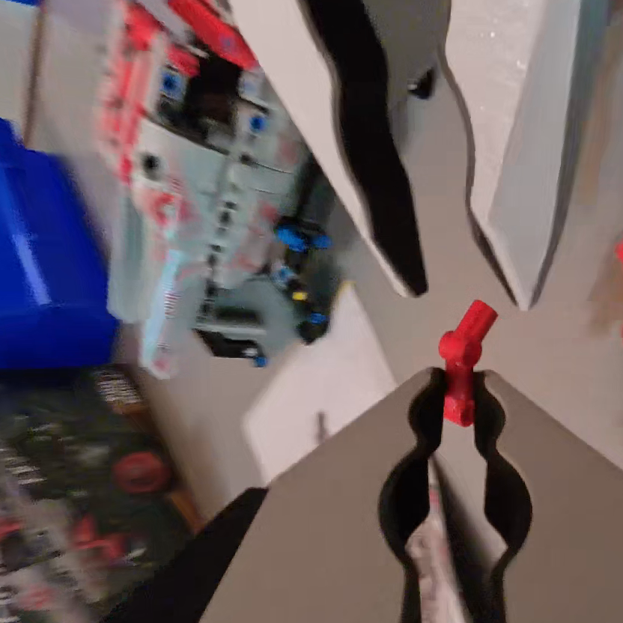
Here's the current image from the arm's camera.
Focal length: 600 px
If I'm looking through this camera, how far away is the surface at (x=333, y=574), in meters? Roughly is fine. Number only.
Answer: 0.08
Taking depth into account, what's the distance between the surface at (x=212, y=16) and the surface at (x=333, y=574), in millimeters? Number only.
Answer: 183
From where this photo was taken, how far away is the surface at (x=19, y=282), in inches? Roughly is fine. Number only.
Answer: 27
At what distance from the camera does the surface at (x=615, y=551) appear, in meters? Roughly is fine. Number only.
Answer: 0.07
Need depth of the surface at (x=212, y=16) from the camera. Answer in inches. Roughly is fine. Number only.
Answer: 8
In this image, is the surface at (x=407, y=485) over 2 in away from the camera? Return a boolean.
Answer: true
